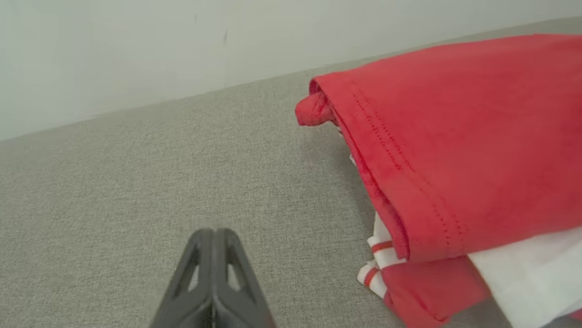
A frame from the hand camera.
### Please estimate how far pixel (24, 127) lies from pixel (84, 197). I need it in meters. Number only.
0.420

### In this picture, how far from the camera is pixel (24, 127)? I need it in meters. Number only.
0.587

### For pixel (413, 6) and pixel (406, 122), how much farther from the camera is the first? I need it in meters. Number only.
0.336

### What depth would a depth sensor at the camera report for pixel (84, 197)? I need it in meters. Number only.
0.283

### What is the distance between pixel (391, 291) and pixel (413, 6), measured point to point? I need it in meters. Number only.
0.464

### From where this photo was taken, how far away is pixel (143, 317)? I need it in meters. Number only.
0.198

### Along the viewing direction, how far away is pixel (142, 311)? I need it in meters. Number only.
0.201

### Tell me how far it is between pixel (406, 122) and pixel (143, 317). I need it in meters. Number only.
0.172

